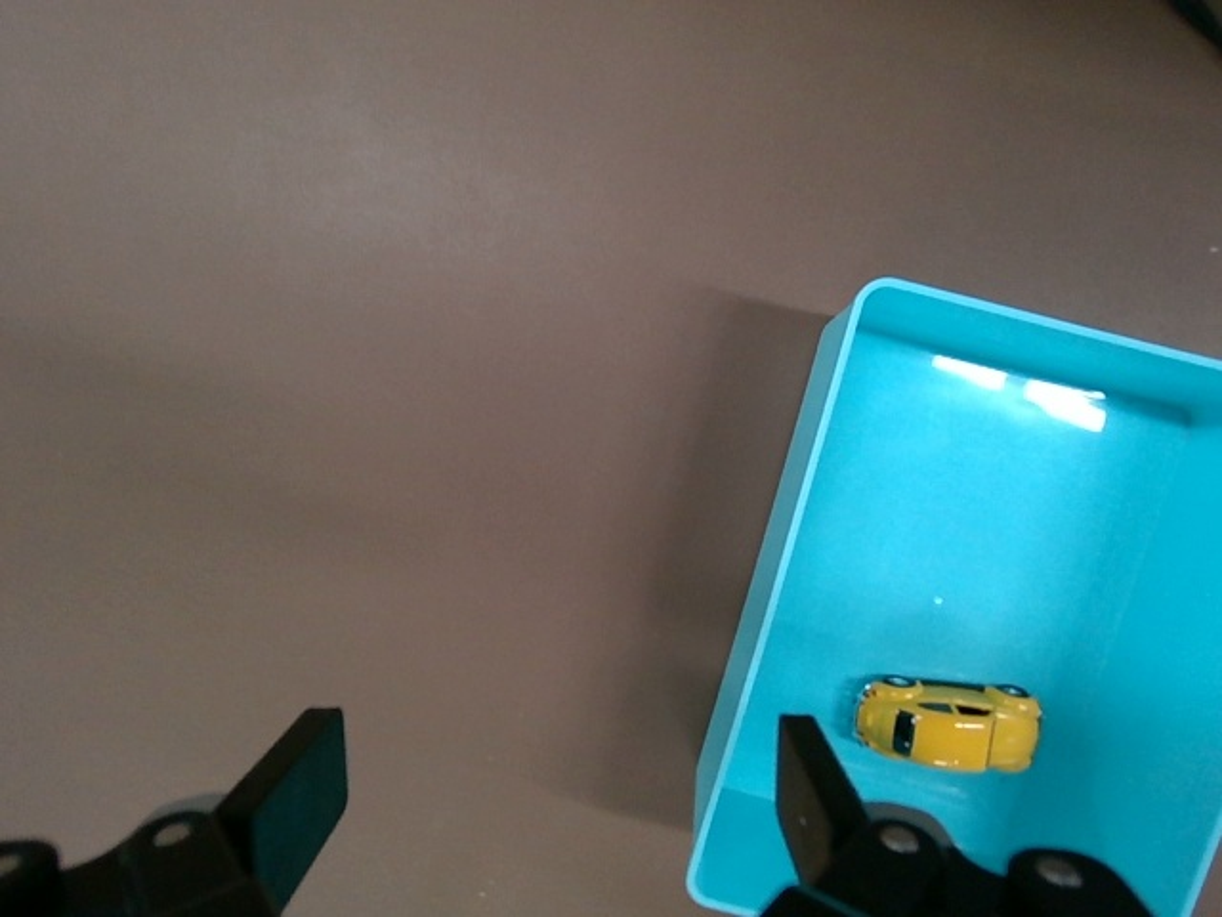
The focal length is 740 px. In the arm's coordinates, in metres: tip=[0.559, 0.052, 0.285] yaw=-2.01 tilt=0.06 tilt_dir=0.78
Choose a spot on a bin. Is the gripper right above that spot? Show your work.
Bin: pixel (774, 575)
Where the gripper would land: (620, 518)
Offset right in the image ~ 0.077 m
Offset up in the image ~ -0.013 m
Image right, in the arm's axes = (cos(yaw), sin(yaw)) = (cos(-2.01), sin(-2.01)) = (-0.425, -0.905)
Image up, in the arm's axes = (-sin(yaw), cos(yaw)) = (0.905, -0.425)
Move = offset right * image right + offset up * image up = 0.077 * (-0.425, -0.905) + (-0.013) * (0.905, -0.425) = (-0.044, -0.064) m
Goal = tip + move = (0.559, 0.052) + (-0.044, -0.064) = (0.515, -0.012) m
Distance to move = sqrt((-0.044)**2 + (-0.064)**2) = 0.078 m
Lined up (within 0.02 m)? 0.078 >= 0.02, so no
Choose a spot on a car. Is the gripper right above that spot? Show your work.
Car: pixel (949, 723)
Where the gripper would land: (620, 518)
Offset right in the image ~ 0.184 m
Offset up in the image ~ -0.111 m
Image right, in the arm's axes = (cos(yaw), sin(yaw)) = (cos(-2.01), sin(-2.01)) = (-0.425, -0.905)
Image up, in the arm's axes = (-sin(yaw), cos(yaw)) = (0.905, -0.425)
Move = offset right * image right + offset up * image up = 0.184 * (-0.425, -0.905) + (-0.111) * (0.905, -0.425) = (-0.179, -0.119) m
Goal = tip + move = (0.559, 0.052) + (-0.179, -0.119) = (0.380, -0.067) m
Distance to move = sqrt((-0.179)**2 + (-0.119)**2) = 0.215 m
Lined up (within 0.02 m)? 0.215 >= 0.02, so no
